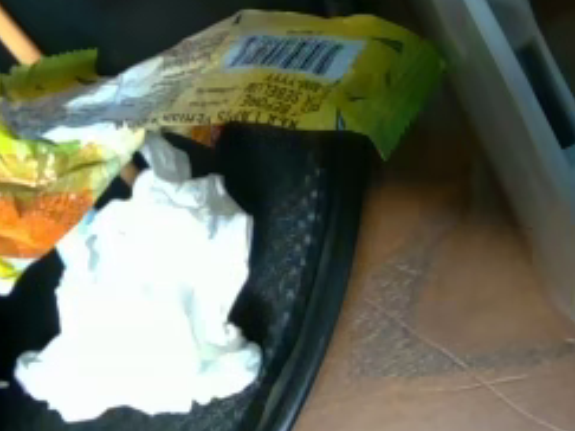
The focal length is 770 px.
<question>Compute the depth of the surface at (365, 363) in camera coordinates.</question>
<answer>Approx. 21.6 cm.</answer>
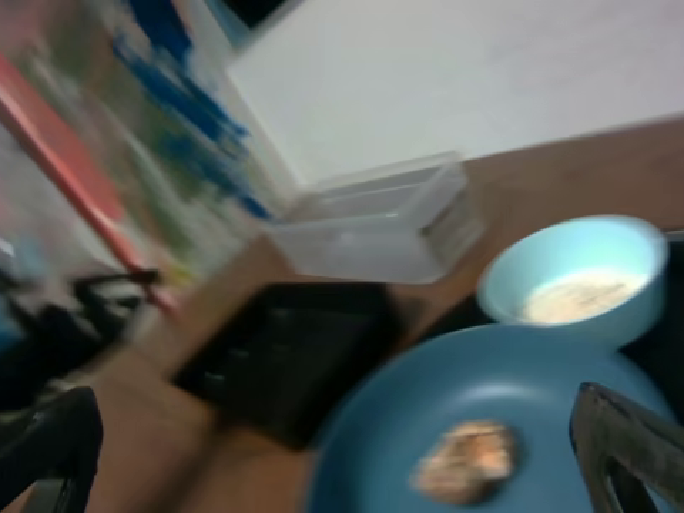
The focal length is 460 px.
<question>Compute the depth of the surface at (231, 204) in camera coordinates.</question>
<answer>Approx. 105.9 cm.</answer>
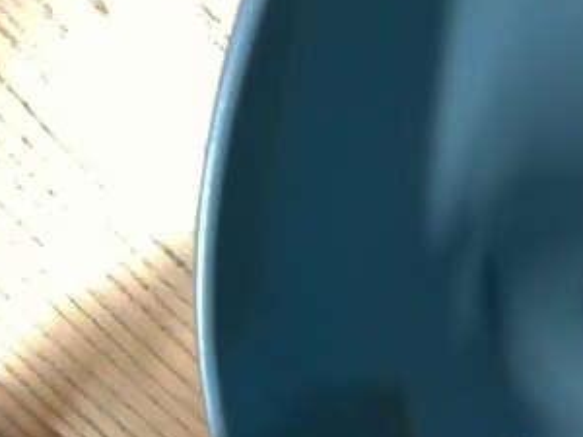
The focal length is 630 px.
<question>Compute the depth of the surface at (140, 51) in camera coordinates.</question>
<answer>Approx. 13.8 cm.</answer>
